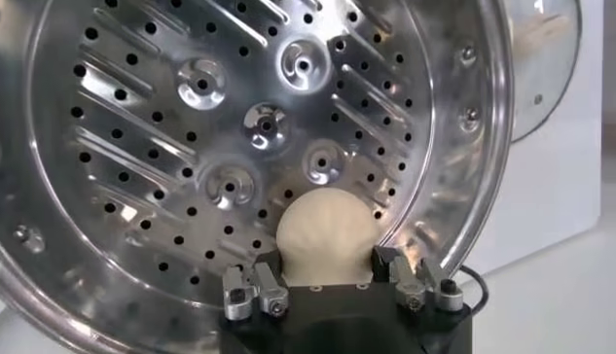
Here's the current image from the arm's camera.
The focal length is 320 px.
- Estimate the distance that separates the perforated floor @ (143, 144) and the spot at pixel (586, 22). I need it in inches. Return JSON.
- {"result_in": 23.7}
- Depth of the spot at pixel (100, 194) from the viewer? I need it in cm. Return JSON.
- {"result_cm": 21.0}
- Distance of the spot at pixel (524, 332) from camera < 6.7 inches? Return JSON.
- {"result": false}
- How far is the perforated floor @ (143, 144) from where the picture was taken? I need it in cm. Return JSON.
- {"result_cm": 21.4}
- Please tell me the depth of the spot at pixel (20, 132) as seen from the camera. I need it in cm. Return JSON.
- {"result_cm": 18.0}
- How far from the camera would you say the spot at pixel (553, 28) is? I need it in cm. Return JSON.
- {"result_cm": 40.2}
